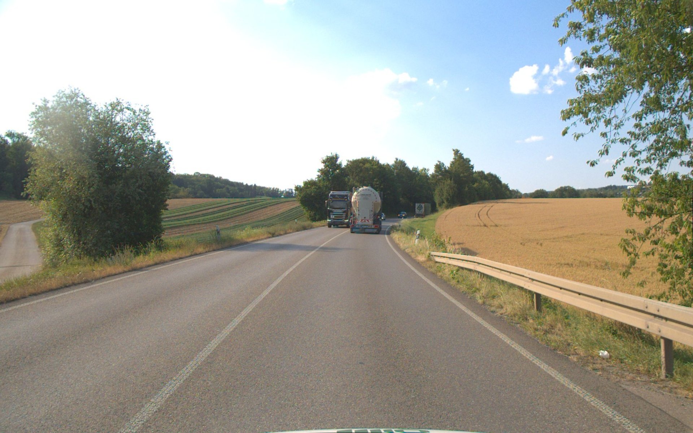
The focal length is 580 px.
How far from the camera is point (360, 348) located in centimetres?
680

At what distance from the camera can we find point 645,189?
1320cm

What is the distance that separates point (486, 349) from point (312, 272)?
932 cm

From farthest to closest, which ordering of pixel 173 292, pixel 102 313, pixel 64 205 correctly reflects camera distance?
pixel 64 205 > pixel 173 292 > pixel 102 313

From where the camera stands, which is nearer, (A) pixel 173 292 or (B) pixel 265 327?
(B) pixel 265 327

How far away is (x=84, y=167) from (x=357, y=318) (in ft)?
75.6

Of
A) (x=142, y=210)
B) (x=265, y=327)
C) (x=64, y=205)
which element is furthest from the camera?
(x=142, y=210)

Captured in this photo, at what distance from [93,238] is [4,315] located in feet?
68.8

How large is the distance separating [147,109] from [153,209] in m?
5.67

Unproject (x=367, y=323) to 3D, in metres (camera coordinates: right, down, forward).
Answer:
(0.23, 1.53, 8.45)

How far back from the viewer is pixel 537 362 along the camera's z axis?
6349 millimetres

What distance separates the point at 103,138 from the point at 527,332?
88.0 feet

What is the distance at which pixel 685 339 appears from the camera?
5426 mm

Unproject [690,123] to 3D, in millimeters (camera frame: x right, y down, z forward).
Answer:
(6192, -1557, 10678)

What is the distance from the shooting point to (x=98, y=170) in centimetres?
2872

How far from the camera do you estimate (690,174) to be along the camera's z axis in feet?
36.7

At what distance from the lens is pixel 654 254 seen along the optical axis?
1309cm

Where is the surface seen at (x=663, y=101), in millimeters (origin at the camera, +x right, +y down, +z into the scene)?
(5795, -1977, 10846)

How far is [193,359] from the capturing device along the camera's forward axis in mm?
6117

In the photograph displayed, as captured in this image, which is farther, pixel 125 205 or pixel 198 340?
pixel 125 205

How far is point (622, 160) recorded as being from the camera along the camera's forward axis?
12.2m

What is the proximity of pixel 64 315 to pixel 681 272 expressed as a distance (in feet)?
35.4

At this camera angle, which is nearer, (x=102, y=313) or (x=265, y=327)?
(x=265, y=327)
